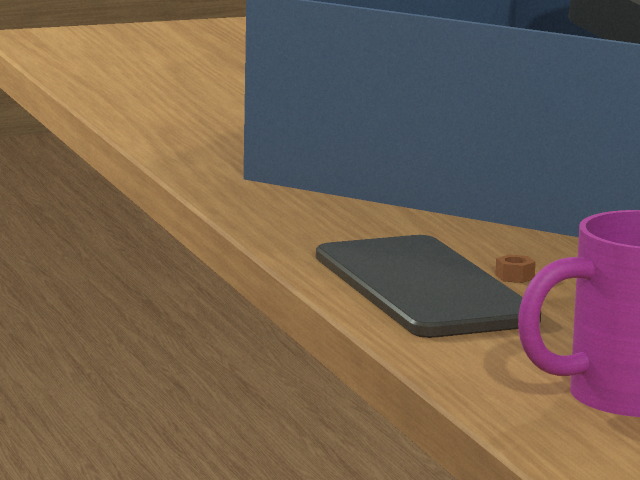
Please compare the mug at (596,315) and the nut at (515,268) and say which is nearer to the camera.
Options: the nut | the mug
the mug
The phone at (423,285) — depth?
Options: 70 centimetres | 135 centimetres
135 centimetres
Is the spot at (387,25) at a shallower depth than the spot at (9,403)?
Options: No | Yes
Yes
What depth does the camera see the spot at (482,161) at?
Options: 271 centimetres | 150 centimetres
150 centimetres
What's the z-distance of the spot at (618,205) from the camera?
Options: 451 centimetres | 257 centimetres | 146 centimetres | 793 centimetres
146 centimetres
What's the distance from my viewpoint to the spot at (63,448)?
Options: 210 centimetres | 324 centimetres | 136 centimetres
324 centimetres
distance from camera to the spot at (419,236)?
Options: 1112 centimetres | 285 centimetres | 144 centimetres | 563 centimetres
144 centimetres
